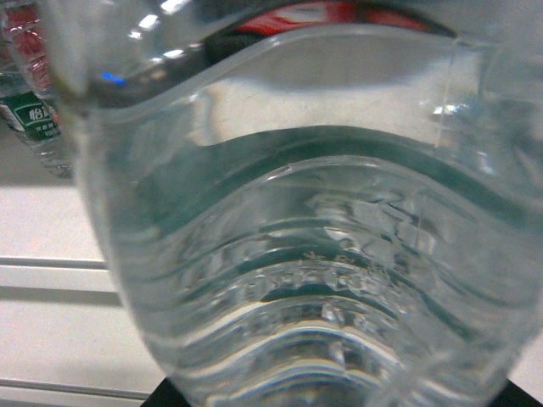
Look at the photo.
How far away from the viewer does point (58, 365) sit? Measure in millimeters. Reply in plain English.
I'd say 508 mm.

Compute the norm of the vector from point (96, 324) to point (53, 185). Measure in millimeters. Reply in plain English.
It comes to 248 mm.

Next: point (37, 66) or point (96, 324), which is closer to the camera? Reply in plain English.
Point (37, 66) is the nearer one.

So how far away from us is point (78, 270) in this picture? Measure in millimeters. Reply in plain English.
325 mm.

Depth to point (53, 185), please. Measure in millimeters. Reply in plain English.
I'd estimate 416 mm.

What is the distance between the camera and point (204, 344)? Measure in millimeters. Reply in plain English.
Maybe 72 mm.

